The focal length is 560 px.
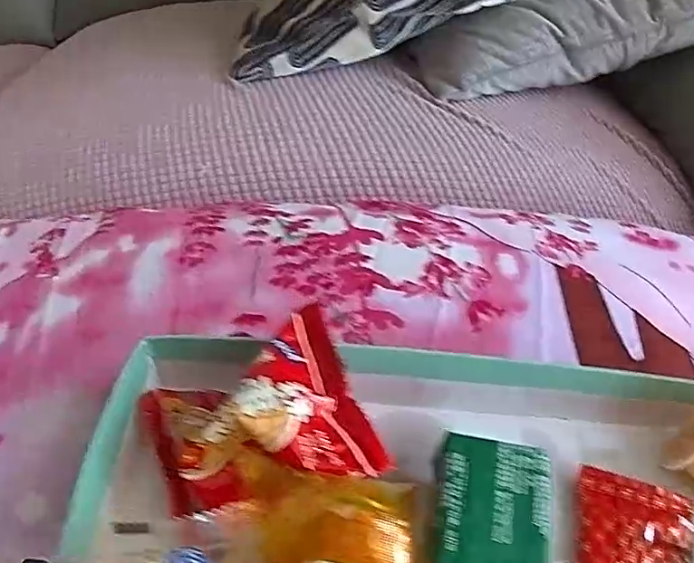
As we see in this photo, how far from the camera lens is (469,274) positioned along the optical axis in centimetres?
29.3

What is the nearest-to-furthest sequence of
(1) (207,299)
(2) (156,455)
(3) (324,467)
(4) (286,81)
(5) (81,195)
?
(3) (324,467), (2) (156,455), (1) (207,299), (5) (81,195), (4) (286,81)

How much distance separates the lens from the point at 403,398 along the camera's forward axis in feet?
0.748

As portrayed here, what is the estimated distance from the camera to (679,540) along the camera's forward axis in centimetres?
18.1

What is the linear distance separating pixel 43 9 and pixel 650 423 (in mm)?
968

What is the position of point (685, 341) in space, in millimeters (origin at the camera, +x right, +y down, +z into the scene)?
(195, 24, 278)

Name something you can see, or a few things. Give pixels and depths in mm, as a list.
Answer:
- teal-rimmed tray [100,450]: 177 mm
- red foil packet [634,560]: 172 mm
- green packet [490,533]: 164 mm

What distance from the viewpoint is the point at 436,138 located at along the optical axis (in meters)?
0.404

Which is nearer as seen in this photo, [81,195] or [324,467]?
[324,467]

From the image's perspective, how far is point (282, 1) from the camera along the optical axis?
0.440m

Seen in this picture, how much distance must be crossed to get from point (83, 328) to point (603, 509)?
25.0 cm

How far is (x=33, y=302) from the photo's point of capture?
26.5 centimetres

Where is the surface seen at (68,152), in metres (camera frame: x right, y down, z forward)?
(-0.208, -0.108, 0.384)

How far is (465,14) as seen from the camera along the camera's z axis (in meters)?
0.430

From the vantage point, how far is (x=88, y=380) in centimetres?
23.1

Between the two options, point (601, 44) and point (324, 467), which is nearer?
point (324, 467)

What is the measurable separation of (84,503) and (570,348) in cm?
23.0

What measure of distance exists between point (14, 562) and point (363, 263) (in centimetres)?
21.8
